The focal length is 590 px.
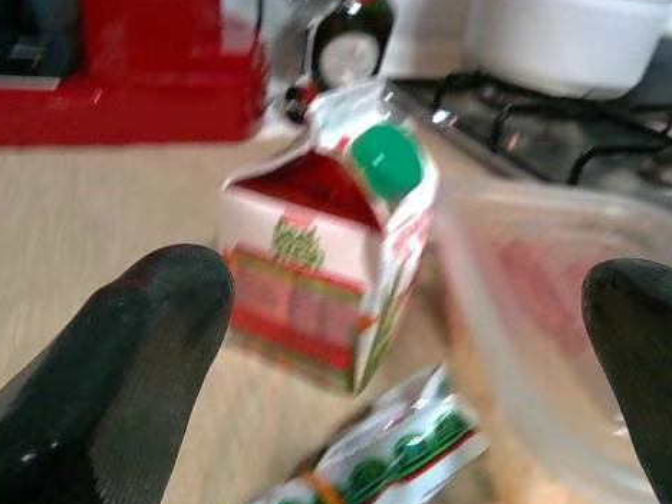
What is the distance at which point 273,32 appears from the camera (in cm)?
55.3

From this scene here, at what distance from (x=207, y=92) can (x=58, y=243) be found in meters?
0.168

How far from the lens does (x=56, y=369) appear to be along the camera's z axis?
0.063 m

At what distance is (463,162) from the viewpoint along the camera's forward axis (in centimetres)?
48.0

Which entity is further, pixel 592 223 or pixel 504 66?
pixel 504 66

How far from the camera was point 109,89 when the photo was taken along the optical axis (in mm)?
394

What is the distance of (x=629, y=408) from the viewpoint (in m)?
0.089

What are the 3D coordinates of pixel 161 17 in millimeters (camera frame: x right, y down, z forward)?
(-117, -157, 387)

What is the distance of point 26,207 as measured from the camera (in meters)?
0.326

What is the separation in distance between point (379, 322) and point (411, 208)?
0.150 feet

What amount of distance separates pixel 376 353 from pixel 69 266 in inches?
6.19

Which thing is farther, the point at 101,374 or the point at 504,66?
the point at 504,66

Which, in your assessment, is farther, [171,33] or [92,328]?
[171,33]

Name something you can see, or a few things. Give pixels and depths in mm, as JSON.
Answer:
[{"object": "carton", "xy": [323, 257], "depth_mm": 213}]

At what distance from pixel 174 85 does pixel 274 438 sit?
28.2cm

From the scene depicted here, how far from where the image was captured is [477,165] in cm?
47.9

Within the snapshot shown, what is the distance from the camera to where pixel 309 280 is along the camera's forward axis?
21.8 centimetres

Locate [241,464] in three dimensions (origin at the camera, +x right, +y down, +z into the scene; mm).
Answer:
(-32, 72, 203)
